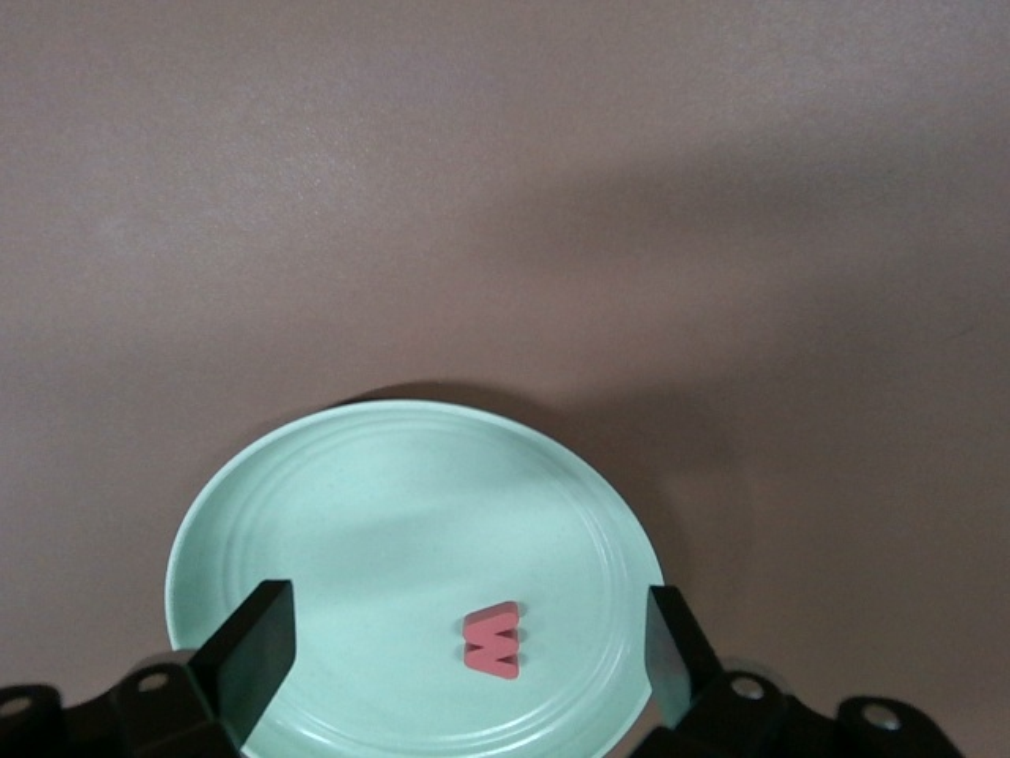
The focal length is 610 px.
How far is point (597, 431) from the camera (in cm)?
24.4
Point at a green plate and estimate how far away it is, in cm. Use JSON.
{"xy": [407, 514], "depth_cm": 25.2}
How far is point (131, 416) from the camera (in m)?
0.243
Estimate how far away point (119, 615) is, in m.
0.272
